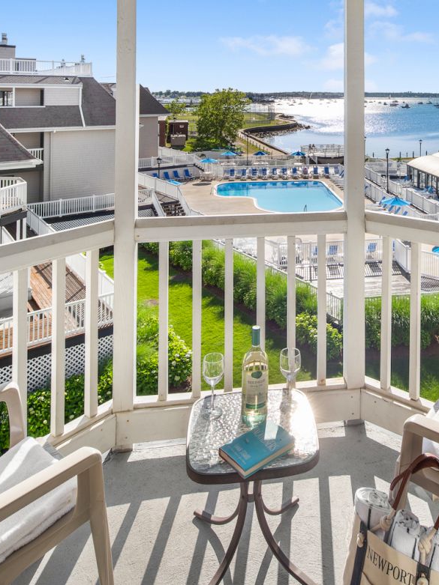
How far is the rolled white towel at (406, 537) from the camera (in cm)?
126.0
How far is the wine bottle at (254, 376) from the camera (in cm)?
183.1
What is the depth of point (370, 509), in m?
1.326
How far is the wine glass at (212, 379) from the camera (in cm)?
186.9
